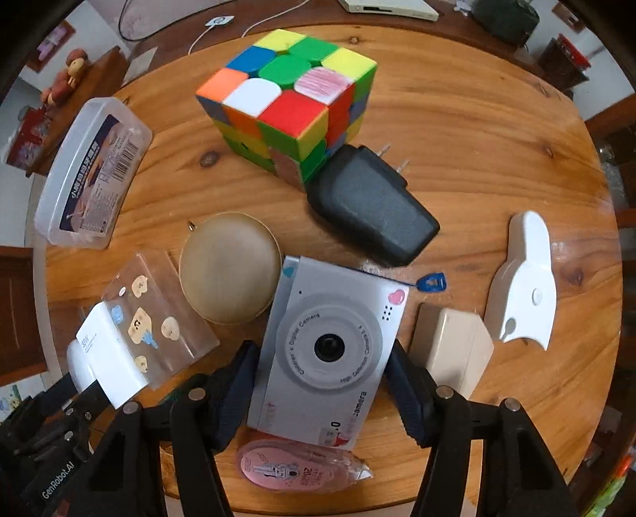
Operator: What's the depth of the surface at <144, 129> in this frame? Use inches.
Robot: 4.1 in
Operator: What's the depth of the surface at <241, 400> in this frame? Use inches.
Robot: 3.3 in
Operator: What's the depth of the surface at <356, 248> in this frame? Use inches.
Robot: 4.6 in
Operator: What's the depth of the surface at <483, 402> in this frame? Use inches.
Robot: 4.7 in
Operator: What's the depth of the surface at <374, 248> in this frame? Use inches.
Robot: 3.9 in
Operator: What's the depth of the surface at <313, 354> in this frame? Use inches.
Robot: 3.8 in
